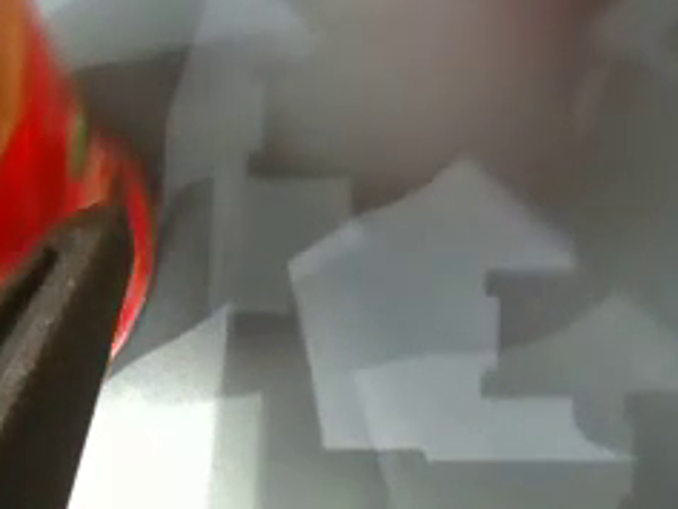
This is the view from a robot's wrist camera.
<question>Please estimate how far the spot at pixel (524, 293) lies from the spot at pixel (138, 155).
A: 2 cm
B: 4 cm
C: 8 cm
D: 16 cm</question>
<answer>C</answer>
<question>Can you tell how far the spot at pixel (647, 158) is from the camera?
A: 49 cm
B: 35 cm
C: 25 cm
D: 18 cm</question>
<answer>D</answer>
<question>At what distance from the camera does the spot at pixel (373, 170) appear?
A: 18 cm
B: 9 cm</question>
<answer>A</answer>
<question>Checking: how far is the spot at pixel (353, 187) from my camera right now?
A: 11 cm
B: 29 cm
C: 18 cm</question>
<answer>C</answer>
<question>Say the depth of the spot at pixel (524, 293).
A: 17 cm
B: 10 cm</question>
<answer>A</answer>
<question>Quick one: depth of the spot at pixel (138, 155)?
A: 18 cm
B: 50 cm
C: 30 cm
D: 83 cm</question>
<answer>A</answer>
